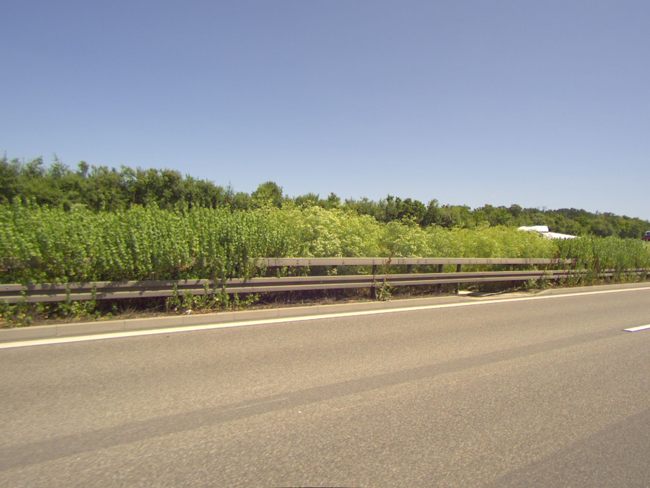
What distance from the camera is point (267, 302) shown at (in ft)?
29.7

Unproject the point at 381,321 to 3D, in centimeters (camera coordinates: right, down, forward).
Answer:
(111, 147, 790)

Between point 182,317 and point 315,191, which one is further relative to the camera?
point 315,191

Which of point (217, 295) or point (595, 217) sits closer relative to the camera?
point (217, 295)

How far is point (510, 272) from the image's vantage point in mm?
14292

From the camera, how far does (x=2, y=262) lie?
656 centimetres

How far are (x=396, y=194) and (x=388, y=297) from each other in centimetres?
3659

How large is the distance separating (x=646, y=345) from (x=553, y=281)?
9.89 meters

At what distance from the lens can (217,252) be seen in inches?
322

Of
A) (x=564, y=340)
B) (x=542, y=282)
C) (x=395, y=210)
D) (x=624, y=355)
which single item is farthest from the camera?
(x=395, y=210)

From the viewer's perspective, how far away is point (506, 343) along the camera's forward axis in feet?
21.0

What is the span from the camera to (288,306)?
28.7 ft

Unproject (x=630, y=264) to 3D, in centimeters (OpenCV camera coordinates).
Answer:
(1413, 90, 1872)

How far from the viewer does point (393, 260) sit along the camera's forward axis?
11.3 m

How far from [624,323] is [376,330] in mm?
5424

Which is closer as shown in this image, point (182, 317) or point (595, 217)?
point (182, 317)

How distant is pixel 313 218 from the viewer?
34.6ft

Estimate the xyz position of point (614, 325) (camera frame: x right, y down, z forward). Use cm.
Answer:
(588, 159, 823)

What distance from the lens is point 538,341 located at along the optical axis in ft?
21.6

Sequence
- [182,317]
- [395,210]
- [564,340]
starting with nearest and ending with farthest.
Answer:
1. [564,340]
2. [182,317]
3. [395,210]

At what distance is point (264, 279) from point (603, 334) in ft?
21.7

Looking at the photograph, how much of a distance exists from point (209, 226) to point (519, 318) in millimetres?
6844

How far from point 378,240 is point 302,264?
3.48 m
